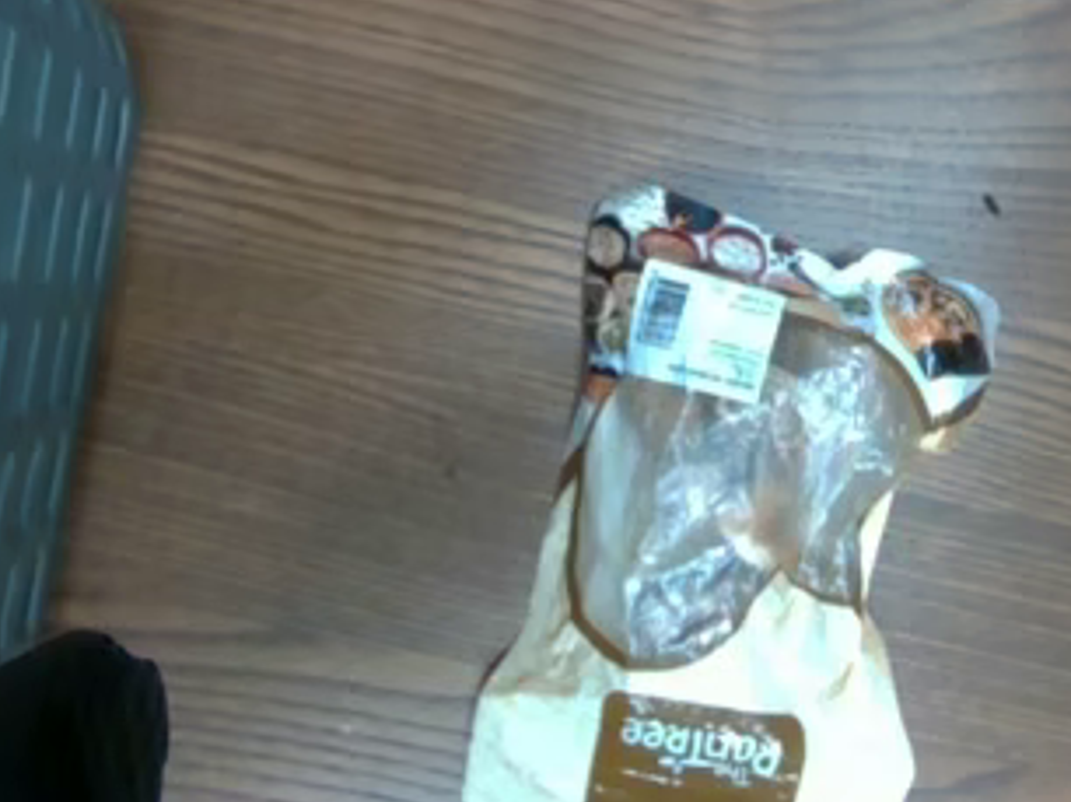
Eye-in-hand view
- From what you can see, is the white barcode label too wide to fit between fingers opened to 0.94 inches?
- yep
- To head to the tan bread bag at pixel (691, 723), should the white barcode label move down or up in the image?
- down
